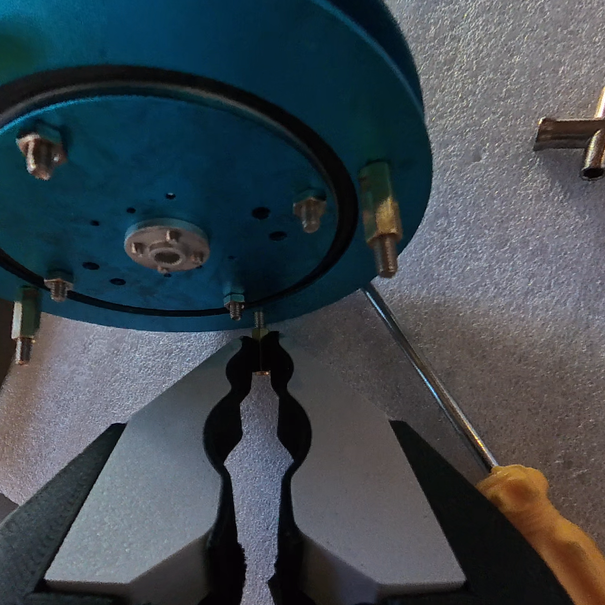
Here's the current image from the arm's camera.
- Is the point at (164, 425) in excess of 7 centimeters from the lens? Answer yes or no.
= yes
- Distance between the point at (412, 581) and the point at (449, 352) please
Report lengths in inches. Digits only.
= 3.2
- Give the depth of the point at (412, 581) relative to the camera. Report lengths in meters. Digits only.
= 0.060
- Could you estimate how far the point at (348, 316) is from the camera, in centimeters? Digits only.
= 14.8
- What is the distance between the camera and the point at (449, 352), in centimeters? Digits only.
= 13.3
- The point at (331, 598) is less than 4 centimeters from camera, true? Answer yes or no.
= no
